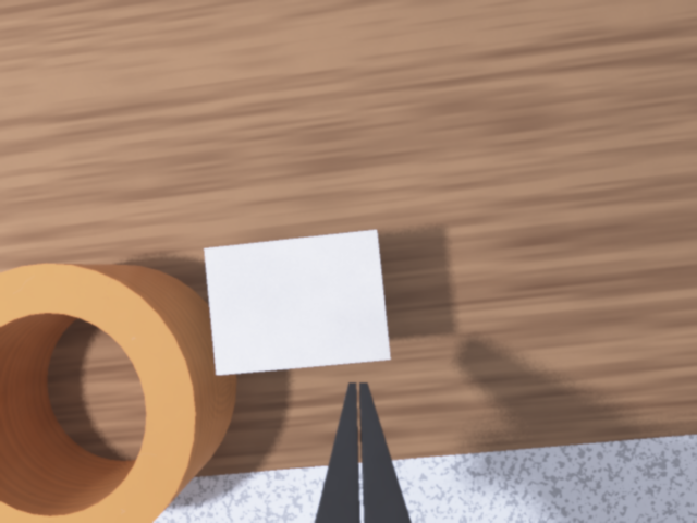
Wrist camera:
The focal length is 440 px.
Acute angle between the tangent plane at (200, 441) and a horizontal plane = 90°
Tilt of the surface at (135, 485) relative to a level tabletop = 0°
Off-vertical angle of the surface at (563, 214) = 90°
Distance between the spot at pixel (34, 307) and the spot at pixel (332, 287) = 11 centimeters
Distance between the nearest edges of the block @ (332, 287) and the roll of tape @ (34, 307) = 1 centimeter
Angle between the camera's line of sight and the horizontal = 86°
